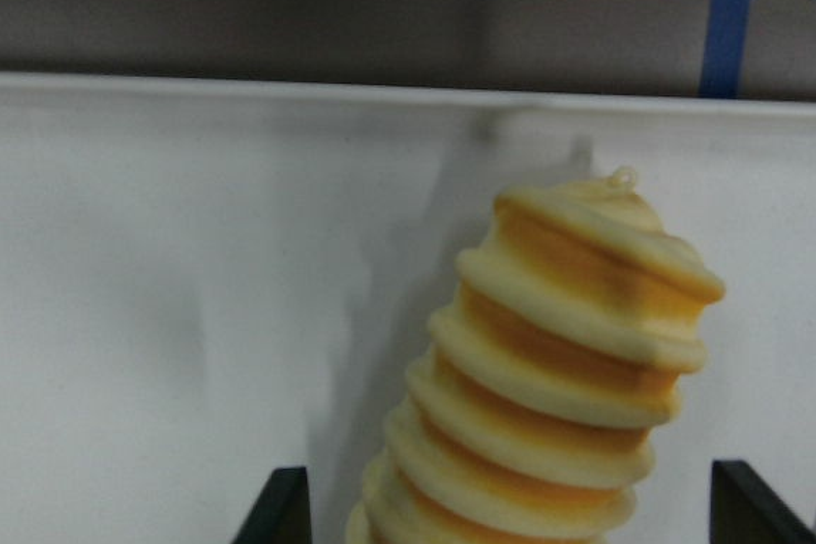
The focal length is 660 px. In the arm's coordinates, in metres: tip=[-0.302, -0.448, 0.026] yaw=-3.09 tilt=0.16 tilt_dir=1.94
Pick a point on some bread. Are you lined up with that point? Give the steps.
Bread: at (553, 396)
Going straight down, the gripper lands at: (505, 477)
Gap right in the picture ≈ 0.008 m
Gap up in the picture ≈ 0.029 m
Picture right, in the arm's axes = (cos(yaw), sin(yaw)) = (cos(-3.09), sin(-3.09)) = (-0.999, -0.052)
Picture up, in the arm's axes = (-sin(yaw), cos(yaw)) = (0.052, -0.999)
Move = gap right × picture right + gap up × picture up = 0.008 × (-0.999, -0.052) + 0.029 × (0.052, -0.999) = (-0.006, -0.029) m
New position = tip + move = (-0.302, -0.448) + (-0.006, -0.029) = (-0.308, -0.477) m
Distance to move = √((-0.006)² + (-0.029)²) = 0.030 m
Lined up (within 0.02 m)? 0.030 ≥ 0.02, so no
